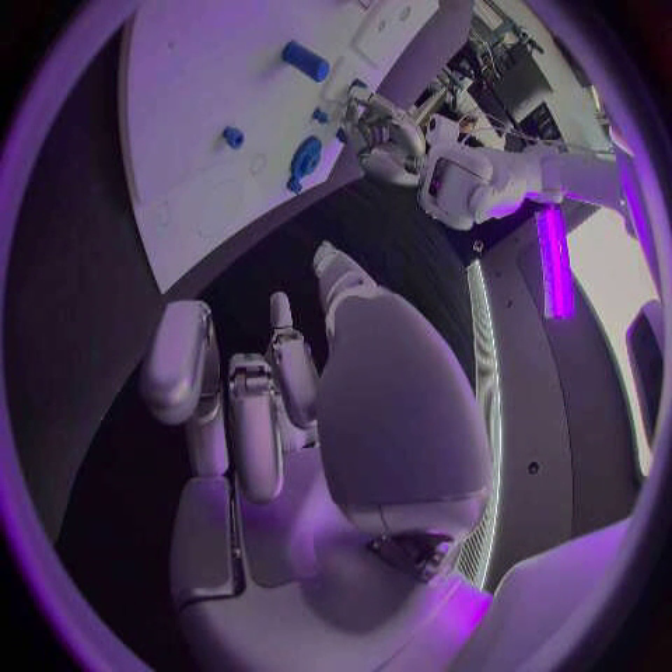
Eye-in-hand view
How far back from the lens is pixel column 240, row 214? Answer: The distance between the lens and pixel column 240, row 214 is 217 millimeters.
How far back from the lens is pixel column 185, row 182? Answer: The distance between the lens and pixel column 185, row 182 is 110 millimeters.
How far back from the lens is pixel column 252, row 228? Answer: The distance between the lens and pixel column 252, row 228 is 289 millimeters.
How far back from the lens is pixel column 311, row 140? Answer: The distance between the lens and pixel column 311, row 140 is 214 millimeters.
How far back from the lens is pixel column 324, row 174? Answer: The distance between the lens and pixel column 324, row 174 is 363 millimeters.
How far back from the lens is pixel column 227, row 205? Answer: The distance between the lens and pixel column 227, row 205 is 181 millimeters.
